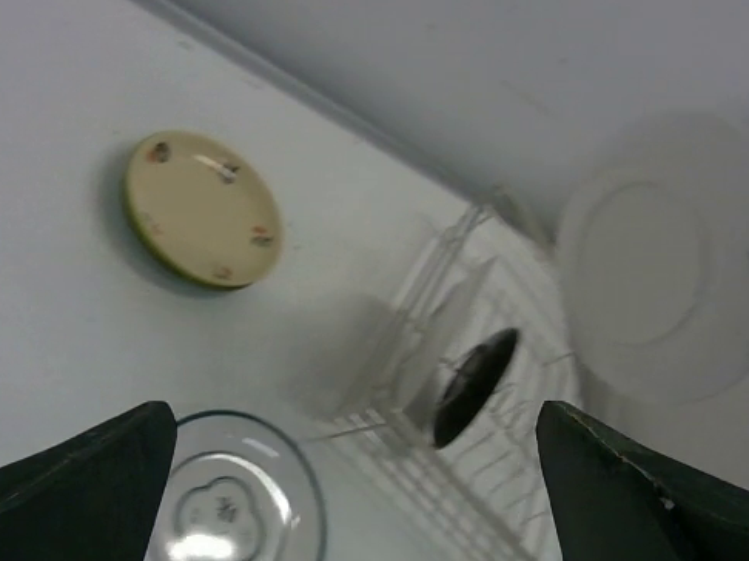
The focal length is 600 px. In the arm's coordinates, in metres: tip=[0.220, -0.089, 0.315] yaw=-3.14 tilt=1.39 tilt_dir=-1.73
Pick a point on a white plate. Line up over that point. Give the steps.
White plate: at (677, 309)
Going straight down, the gripper lands at: (25, 546)
Error right in the picture ≈ 0.232 m
Error up in the picture ≈ 0.114 m
Picture right, in the arm's axes = (cos(yaw), sin(yaw)) = (cos(-3.14), sin(-3.14)) = (-1.000, -0.002)
Picture up, in the arm's axes = (-sin(yaw), cos(yaw)) = (0.002, -1.000)
Move = error right · picture right + error up · picture up = 0.232 · (-1.000, -0.002) + 0.114 · (0.002, -1.000) = (-0.232, -0.114) m
New position = tip + move = (0.220, -0.089) + (-0.232, -0.114) = (-0.012, -0.203) m
Distance to move = √((-0.232)² + (-0.114)²) = 0.258 m
Lined up already (within 0.02 m)? 0.258 ≥ 0.02, so no
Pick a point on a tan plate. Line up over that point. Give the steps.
Tan plate: at (202, 208)
Going straight down, the gripper lands at: (25, 546)
Error right in the picture ≈ 0.073 m
Error up in the picture ≈ 0.289 m
Picture right, in the arm's axes = (cos(yaw), sin(yaw)) = (cos(-3.14), sin(-3.14)) = (-1.000, -0.002)
Picture up, in the arm's axes = (-sin(yaw), cos(yaw)) = (0.002, -1.000)
Move = error right · picture right + error up · picture up = 0.073 · (-1.000, -0.002) + 0.289 · (0.002, -1.000) = (-0.072, -0.289) m
New position = tip + move = (0.220, -0.089) + (-0.072, -0.289) = (0.148, -0.378) m
Distance to move = √((-0.072)² + (-0.289)²) = 0.298 m
Lined up already (within 0.02 m)? 0.298 ≥ 0.02, so no
